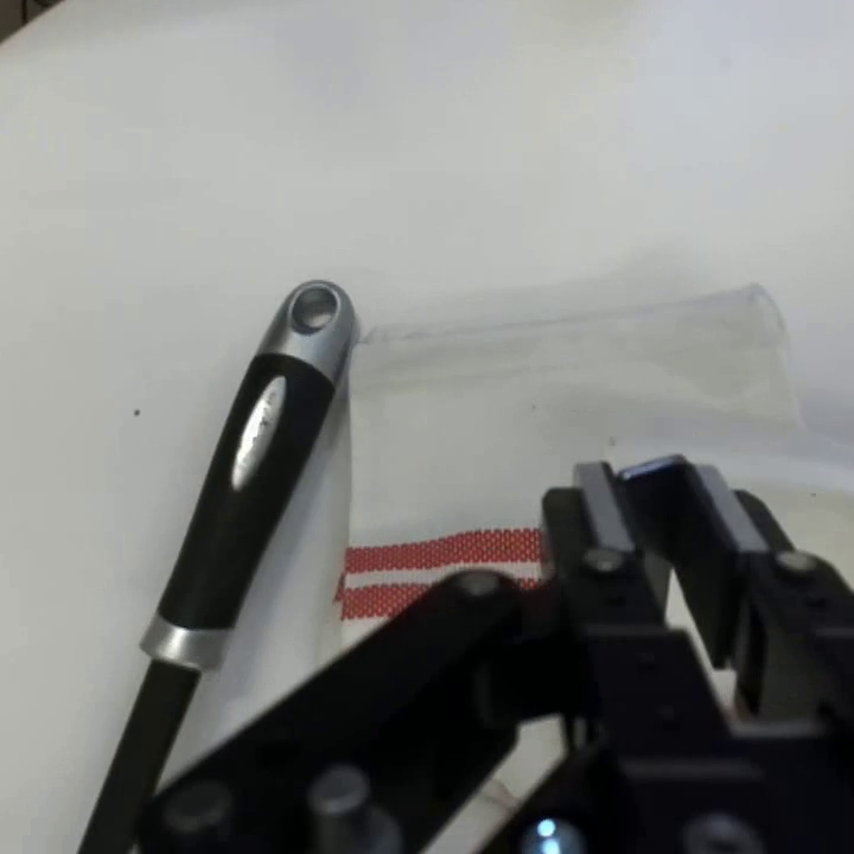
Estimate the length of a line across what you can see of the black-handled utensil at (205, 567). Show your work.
Actual size ≈ 2.3 cm
Endpoints: (178, 556), (250, 586)
Apparent size = √((250 - 178)² + (586 - 556)²) = 78 px
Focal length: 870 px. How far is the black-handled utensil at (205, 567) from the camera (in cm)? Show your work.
Depth = focal length × actual size / apparent size = 870 × 2.3 / 78 = 25.7 cm
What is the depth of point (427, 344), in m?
0.279
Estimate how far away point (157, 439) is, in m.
0.295
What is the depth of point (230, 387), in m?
0.298
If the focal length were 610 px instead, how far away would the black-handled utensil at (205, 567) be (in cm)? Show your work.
Depth = focal length × actual size / apparent size = 610 × 2.3 / 78 = 18.0 cm
